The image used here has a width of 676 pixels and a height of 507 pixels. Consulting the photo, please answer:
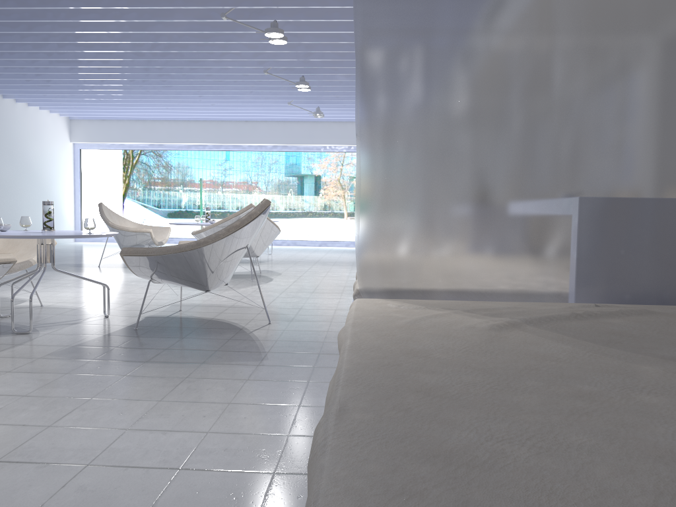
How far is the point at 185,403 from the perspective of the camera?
2.06m

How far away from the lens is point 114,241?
1193cm

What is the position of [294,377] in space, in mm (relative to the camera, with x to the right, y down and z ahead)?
(-177, 511, 2403)

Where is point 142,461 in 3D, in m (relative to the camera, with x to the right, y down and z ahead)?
(-0.53, 0.56, 1.58)

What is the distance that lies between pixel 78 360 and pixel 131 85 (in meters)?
7.04

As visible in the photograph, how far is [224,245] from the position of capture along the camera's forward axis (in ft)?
10.8

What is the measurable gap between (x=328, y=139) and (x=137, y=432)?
1002 cm

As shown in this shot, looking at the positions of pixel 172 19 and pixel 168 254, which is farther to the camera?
pixel 172 19

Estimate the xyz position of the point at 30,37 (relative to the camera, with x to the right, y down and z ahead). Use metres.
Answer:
(-3.30, -2.31, 6.28)

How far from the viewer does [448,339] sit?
4.23ft

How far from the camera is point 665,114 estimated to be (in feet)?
6.51

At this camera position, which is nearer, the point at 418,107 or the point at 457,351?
the point at 457,351

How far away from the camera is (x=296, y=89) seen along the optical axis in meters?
8.58

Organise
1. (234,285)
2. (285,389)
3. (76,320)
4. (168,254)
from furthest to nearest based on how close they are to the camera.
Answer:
(234,285), (76,320), (168,254), (285,389)

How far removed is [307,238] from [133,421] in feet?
37.8

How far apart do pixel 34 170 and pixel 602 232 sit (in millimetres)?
10693

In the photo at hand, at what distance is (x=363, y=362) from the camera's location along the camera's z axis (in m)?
1.09

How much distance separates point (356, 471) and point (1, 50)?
7592 millimetres

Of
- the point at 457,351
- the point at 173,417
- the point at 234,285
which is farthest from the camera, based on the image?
the point at 234,285

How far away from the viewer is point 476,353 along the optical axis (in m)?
1.18

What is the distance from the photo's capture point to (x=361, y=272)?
6.71ft

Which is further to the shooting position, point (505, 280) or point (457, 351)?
point (505, 280)

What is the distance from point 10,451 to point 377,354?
1.15 m
